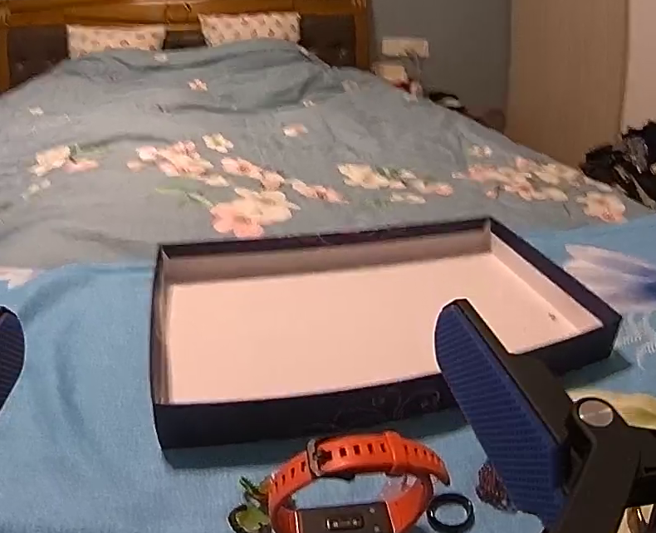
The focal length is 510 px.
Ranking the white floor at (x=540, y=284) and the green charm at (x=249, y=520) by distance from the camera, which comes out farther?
the white floor

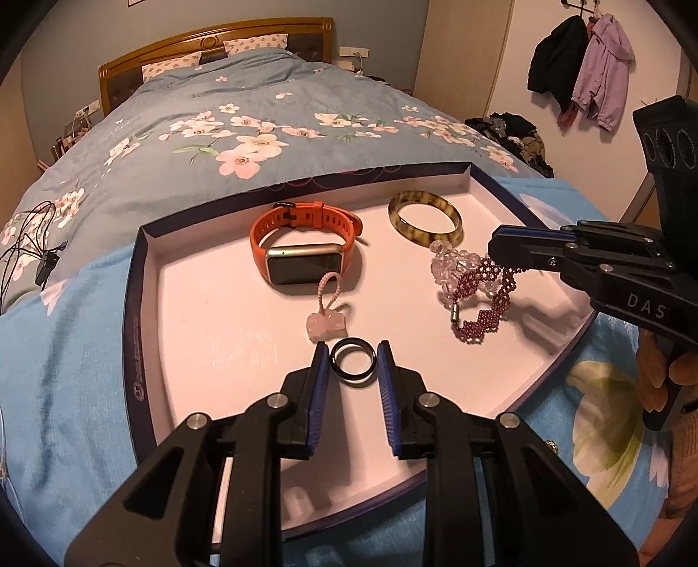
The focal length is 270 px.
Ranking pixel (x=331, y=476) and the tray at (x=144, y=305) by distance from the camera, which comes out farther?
the tray at (x=144, y=305)

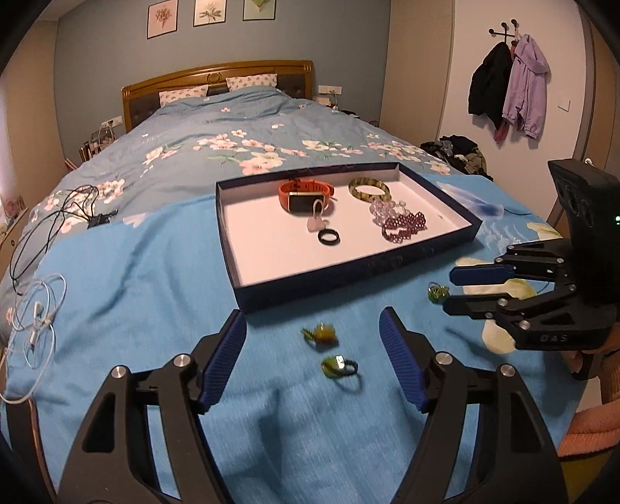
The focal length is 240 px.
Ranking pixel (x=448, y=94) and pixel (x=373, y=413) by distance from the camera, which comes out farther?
pixel (x=448, y=94)

